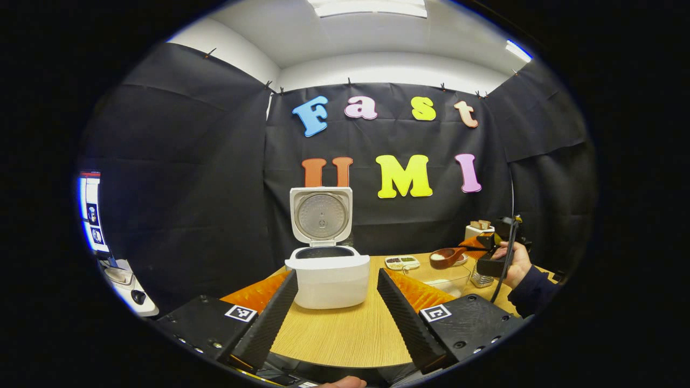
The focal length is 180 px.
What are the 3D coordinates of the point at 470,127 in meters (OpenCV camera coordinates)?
(0.840, -0.525, 0.837)

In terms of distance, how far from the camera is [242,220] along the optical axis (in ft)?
2.593

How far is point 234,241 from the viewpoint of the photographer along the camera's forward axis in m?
0.720

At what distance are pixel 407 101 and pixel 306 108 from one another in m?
0.695

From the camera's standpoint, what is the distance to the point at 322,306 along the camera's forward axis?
0.357 m

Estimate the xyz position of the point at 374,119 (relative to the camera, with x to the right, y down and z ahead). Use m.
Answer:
(0.190, -0.557, 0.984)

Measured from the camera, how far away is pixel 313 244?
23.35 inches

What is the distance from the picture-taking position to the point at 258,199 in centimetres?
90.9

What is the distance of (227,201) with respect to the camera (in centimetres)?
71.8

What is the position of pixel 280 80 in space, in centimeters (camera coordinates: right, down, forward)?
(-74.0, -151.8, 143.9)

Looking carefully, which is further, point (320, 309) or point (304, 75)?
point (304, 75)

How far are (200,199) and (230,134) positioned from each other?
42.4 centimetres

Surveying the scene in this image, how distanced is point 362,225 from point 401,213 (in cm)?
23.6

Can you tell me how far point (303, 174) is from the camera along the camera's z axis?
1002 mm

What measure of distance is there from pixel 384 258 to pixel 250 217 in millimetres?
745

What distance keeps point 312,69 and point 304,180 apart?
5.221ft

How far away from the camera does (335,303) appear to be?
1.185 ft

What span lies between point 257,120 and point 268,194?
0.547m

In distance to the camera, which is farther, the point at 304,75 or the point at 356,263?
the point at 304,75

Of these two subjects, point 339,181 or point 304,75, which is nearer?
point 339,181

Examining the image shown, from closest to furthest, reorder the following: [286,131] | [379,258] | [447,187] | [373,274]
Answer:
[373,274]
[379,258]
[447,187]
[286,131]

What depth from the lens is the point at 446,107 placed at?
0.894m

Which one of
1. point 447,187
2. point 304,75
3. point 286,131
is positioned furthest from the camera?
point 304,75
